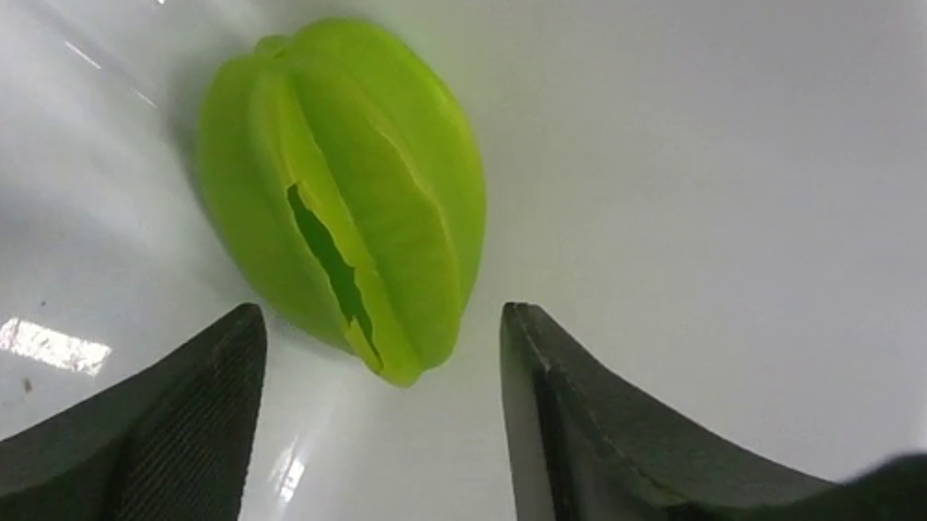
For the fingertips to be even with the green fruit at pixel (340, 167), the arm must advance 2.7 cm.
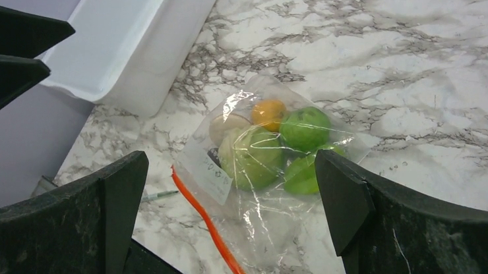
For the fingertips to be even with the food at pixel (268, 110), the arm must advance 22.2 cm.
